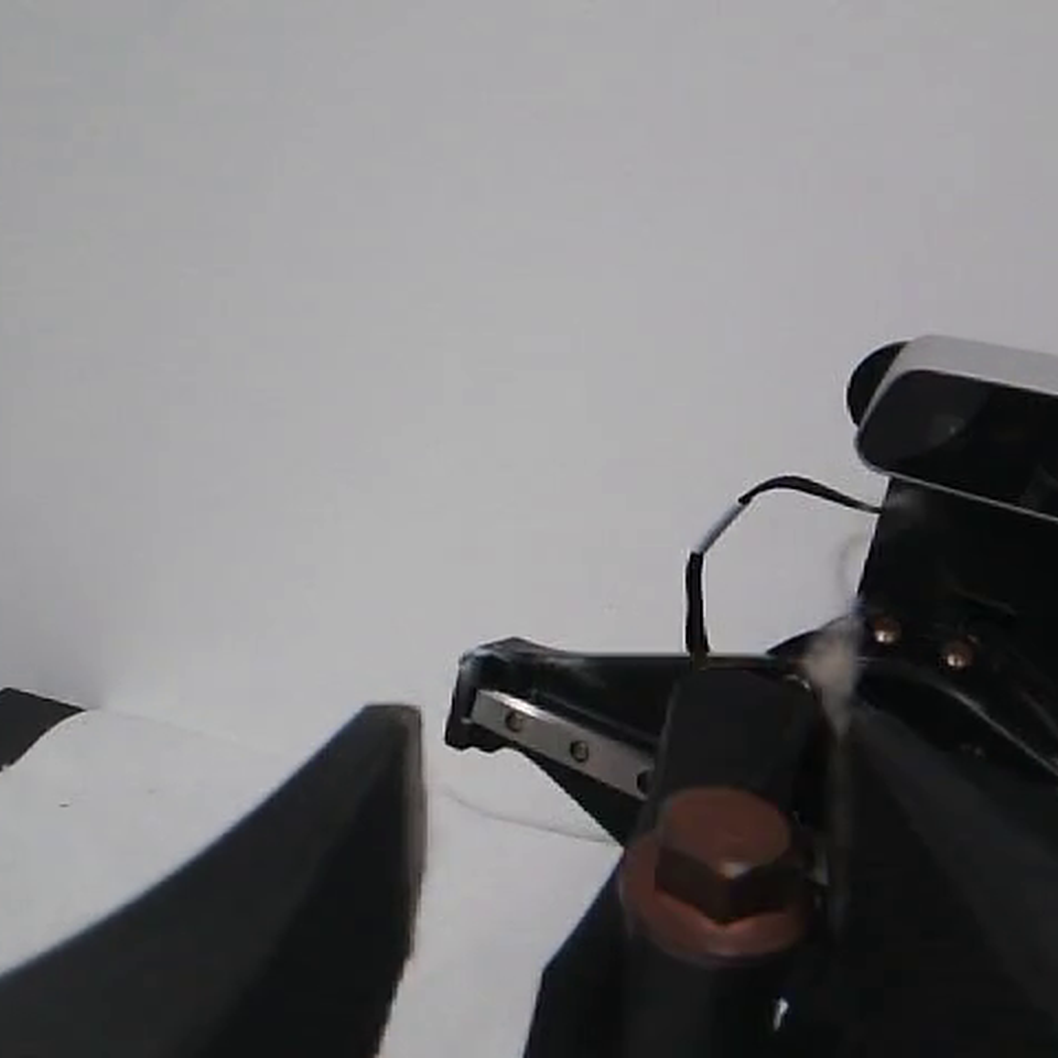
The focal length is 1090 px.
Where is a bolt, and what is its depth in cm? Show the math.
Position in the image: (726, 860)
Opposite edges: (657, 855), (796, 855)
Apparent size = 796 - 657 = 139 px
Actual size ≈ 1.6 cm
Distance from the camera = focal length * actual size / apparent size = 1090 * 1.6 / 139 = 12.5 cm
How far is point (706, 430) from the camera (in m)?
0.622
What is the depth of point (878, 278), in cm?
57.1
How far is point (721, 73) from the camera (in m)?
0.552
